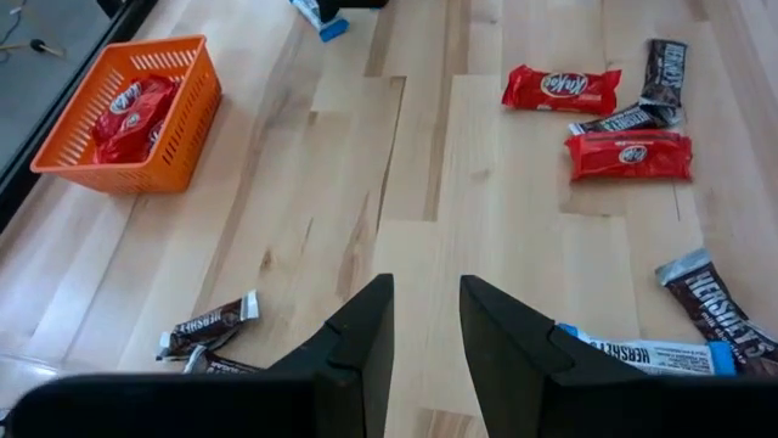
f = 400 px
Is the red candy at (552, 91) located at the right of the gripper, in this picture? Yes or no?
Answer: yes
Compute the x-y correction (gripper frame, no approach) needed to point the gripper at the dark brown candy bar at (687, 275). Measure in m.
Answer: To line the gripper up with the dark brown candy bar at (687, 275) in its own frame, it should move 0.170 meters to the right and 0.056 meters down.
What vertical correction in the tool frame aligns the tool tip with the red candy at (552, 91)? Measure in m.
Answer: Estimate: 0.047 meters up.
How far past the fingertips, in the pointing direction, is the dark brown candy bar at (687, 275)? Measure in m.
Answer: The dark brown candy bar at (687, 275): 0.118 meters.
